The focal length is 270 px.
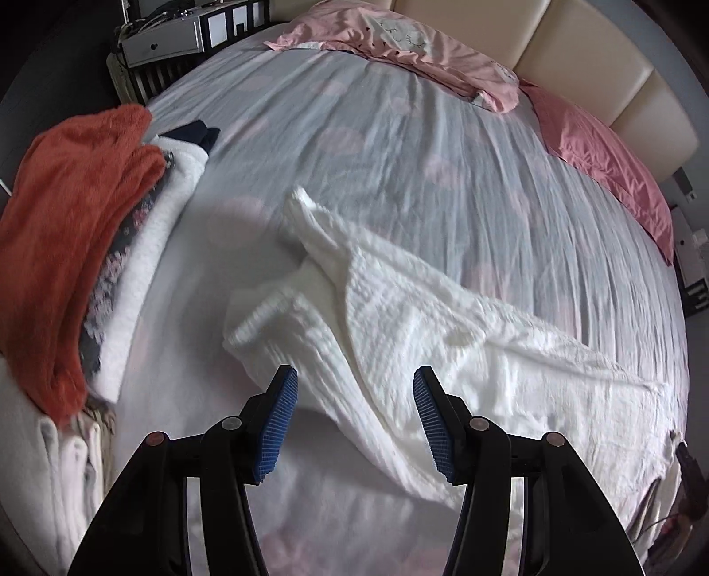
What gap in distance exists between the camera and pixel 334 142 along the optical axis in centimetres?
33.1

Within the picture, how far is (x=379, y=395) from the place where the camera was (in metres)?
0.198

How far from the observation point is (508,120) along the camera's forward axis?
459 millimetres

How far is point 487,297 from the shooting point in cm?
28.0

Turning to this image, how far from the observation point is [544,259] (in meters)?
0.320

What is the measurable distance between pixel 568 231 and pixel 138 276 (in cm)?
61.1

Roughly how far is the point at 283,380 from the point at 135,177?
0.800 ft

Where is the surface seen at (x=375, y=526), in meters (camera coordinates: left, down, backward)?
(-0.019, 0.209, -0.187)

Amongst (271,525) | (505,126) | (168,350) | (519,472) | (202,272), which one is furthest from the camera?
(505,126)

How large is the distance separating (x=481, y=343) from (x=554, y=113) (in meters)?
0.724

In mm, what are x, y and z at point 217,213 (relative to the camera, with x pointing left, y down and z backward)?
(154, -96, -271)

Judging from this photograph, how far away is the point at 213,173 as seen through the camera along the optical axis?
0.951 feet

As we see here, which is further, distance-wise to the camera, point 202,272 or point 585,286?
point 585,286

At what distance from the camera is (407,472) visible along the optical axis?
18.8cm

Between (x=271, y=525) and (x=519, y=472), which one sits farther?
(x=271, y=525)

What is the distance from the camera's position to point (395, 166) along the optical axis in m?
0.330

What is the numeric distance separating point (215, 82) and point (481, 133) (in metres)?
0.539
